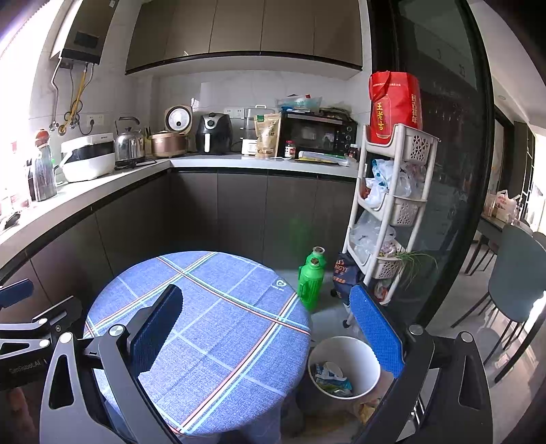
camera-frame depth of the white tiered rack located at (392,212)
77.0 cm
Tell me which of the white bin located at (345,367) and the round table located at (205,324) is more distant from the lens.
The white bin
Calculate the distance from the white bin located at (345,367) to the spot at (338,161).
119.2 cm
